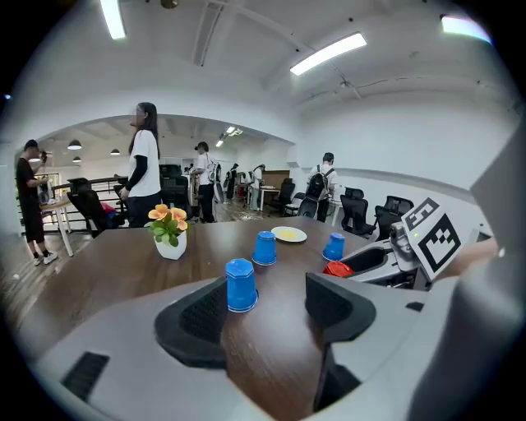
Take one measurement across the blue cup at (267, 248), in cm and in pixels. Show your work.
Actual size ≈ 5.6 cm
Edge pixels: (255, 248), (275, 248)
Apparent size = 275 − 255 = 20 px
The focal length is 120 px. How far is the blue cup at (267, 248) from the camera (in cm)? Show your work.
Distance = focal length × actual size ÷ apparent size = 120 × 5.6 ÷ 20 = 33.6 cm
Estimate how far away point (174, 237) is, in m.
0.259
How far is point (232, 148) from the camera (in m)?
5.049
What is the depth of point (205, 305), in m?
0.058
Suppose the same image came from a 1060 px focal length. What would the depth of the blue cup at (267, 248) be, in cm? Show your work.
Distance = focal length × actual size ÷ apparent size = 1060 × 5.6 ÷ 20 = 296.8 cm
